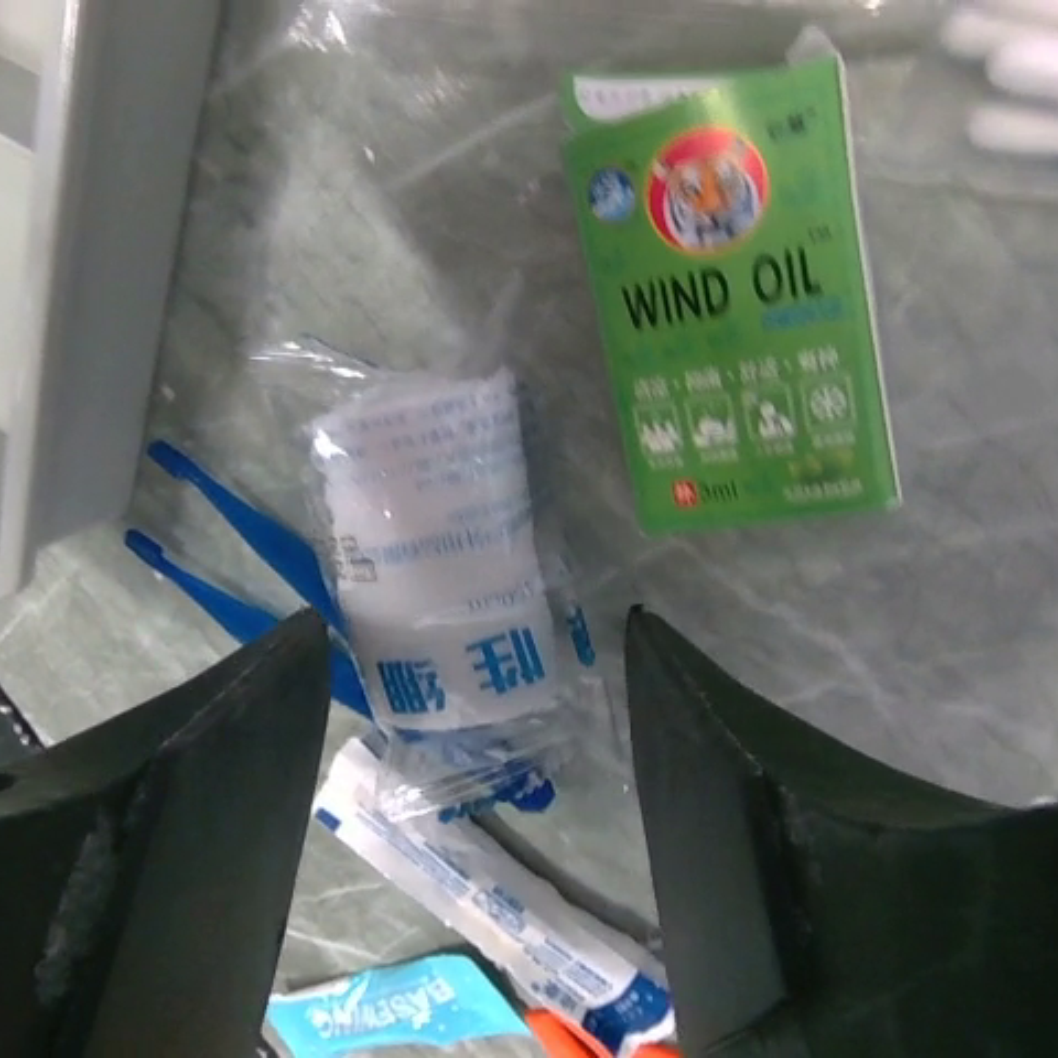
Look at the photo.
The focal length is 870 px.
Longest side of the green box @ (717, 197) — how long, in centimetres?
The actual length of the green box @ (717, 197) is close to 5.7 cm.
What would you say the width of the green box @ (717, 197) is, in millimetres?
A grasp on the green box @ (717, 197) requires a jaw opening of about 34 mm.
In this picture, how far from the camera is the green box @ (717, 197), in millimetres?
Looking through the camera, the green box @ (717, 197) is about 108 mm away.
